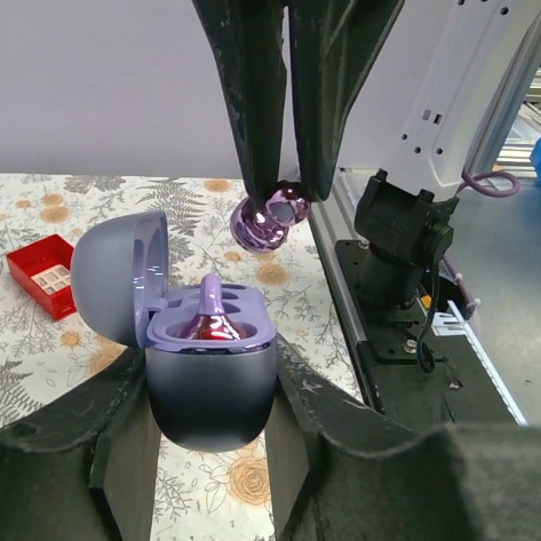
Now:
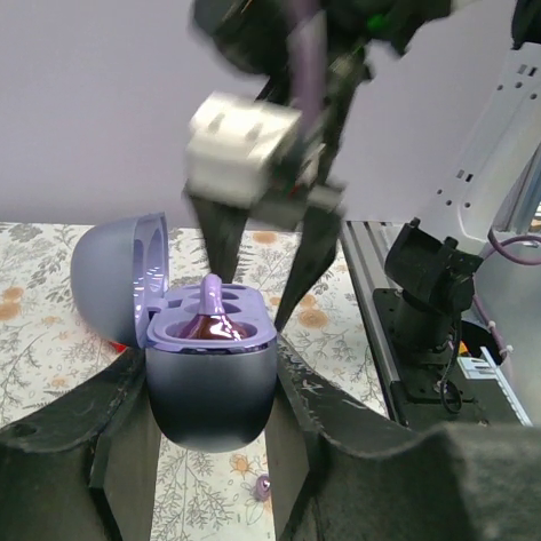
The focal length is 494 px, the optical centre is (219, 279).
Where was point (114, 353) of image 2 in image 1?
[50, 322]
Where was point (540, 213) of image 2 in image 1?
[501, 157]
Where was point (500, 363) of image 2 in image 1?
[468, 317]
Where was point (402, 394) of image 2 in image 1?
[369, 355]
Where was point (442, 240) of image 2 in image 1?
[415, 194]
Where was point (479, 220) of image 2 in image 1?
[452, 164]
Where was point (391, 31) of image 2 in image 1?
moved
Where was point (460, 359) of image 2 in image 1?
[428, 315]
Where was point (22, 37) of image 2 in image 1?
out of view
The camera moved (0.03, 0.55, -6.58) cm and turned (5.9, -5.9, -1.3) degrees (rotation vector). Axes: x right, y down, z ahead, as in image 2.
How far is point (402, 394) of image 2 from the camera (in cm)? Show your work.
Match in image 1: (369, 355)
Lens distortion: small
Without the rotation = (369, 355) rotated by (-5.9, 5.9, 1.3) degrees = (428, 416)
Shift in x = 428 - 402 = 26 px
Pixels from centre = 428 - 219 = 209 px
Depth = (focal length * move right - pixels from centre * move ahead) / shift = (494 * 0.03 - 209 * (-6.58)) / 26 = (14.82 - (-1375.22)) / 26 = 1390.04 / 26 = 53.5 cm
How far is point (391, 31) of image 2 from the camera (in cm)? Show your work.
Match in image 1: it moved, so can't triangulate
Depth by eye ≈ 29.8 cm
